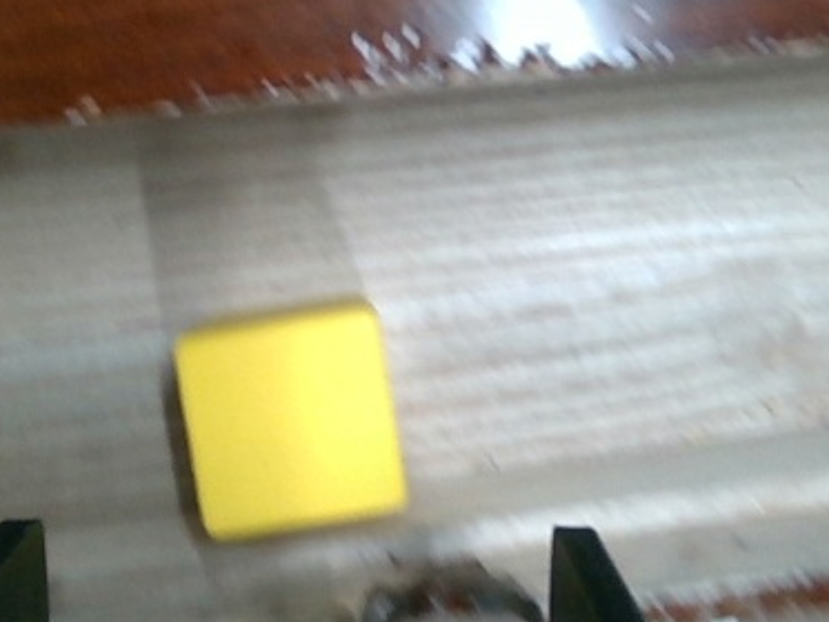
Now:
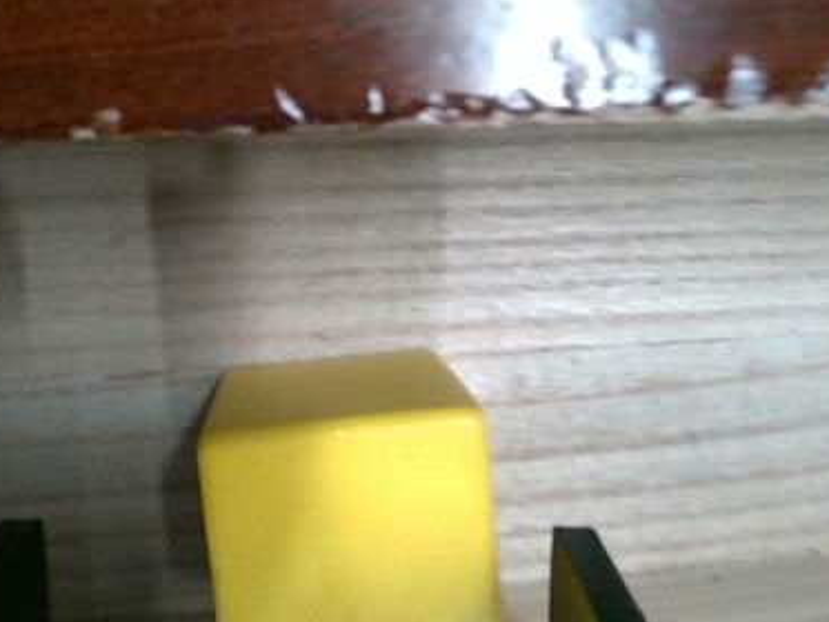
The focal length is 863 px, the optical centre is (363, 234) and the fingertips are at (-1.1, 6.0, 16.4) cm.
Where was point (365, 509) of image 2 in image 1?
[298, 387]
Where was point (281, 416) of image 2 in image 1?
[233, 326]
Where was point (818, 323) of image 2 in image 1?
[668, 255]
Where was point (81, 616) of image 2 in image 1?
[107, 511]
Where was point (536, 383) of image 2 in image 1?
[445, 314]
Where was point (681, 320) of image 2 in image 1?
[556, 259]
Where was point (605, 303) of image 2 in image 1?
[494, 249]
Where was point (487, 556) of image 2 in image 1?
[390, 417]
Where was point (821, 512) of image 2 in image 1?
[686, 407]
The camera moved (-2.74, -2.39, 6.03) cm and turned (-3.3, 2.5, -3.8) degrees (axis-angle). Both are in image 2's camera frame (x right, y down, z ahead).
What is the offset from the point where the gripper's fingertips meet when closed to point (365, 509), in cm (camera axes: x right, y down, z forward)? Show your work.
In image 1: (298, 387)
Lens distortion: small
Corrected for the turn = (298, 387) rotated by (3.3, -2.5, 3.8) degrees = (252, 331)
Shift in y = 331 - 509 = -178 px
Pixels from centre = 331 - 234 = 97 px
Depth = (focal length * move down - pixels from centre * move ahead) / shift = (863 * (-2.39) - 97 * 6.03) / (-178) = (-2062.57 - 584.91) / (-178) = -2647.48 / (-178) = 14.9 cm
Right of the camera = (x - centre x) * depth / focal length = (365 - 363) * 14.9 / 863 = 0.0 cm
Down from the camera = (y - centre y) * depth / focal length = (509 - 234) * 14.9 / 863 = 4.7 cm
From the fingertips = (right, down, depth) - fingertips = (0.0, 4.7, 14.9) - (-1.1, 6.0, 16.4) = (1.1, -1.3, -1.5) cm
Is that point where the fingertips would close? maybe
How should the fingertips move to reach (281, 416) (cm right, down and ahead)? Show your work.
In image 1: (233, 326)
Lens distortion: small
Corrected for the turn = (233, 326) rotated by (3.3, -2.5, 3.8) degrees = (191, 266)
Shift in y = 266 - 416 = -150 px
Pixels from centre = 266 - 234 = 32 px
Depth = (focal length * move down - pixels from centre * move ahead) / shift = (863 * (-2.39) - 32 * 6.03) / (-150) = (-2062.57 - 192.96) / (-150) = -2255.53 / (-150) = 15.0 cm
Right of the camera = (x - centre x) * depth / focal length = (281 - 363) * 15.0 / 863 = -1.4 cm
Down from the camera = (y - centre y) * depth / focal length = (416 - 234) * 15.0 / 863 = 3.2 cm
From the fingertips = (right, down, depth) - fingertips = (-1.4, 3.2, 15.0) - (-1.1, 6.0, 16.4) = (-0.3, -2.8, -1.4) cm
Is that point where the fingertips would close? no
